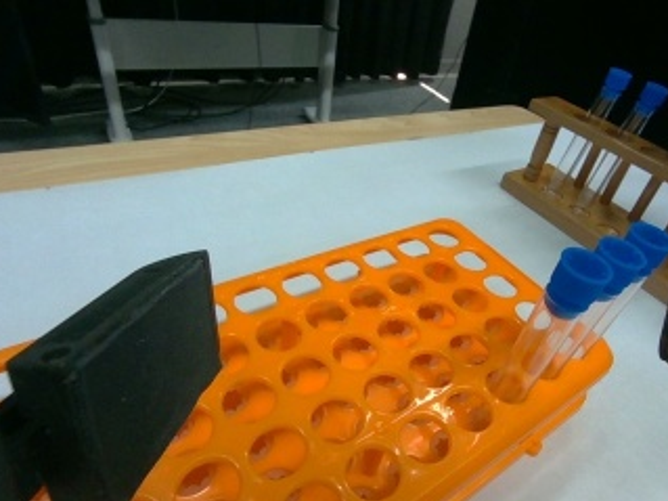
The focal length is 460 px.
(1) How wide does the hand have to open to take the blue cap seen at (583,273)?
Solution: around 1.5 centimeters
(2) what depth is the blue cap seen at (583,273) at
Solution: around 14.3 centimeters
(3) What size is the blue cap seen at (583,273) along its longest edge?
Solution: around 2.2 centimeters
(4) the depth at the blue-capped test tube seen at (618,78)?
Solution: around 33.3 centimeters
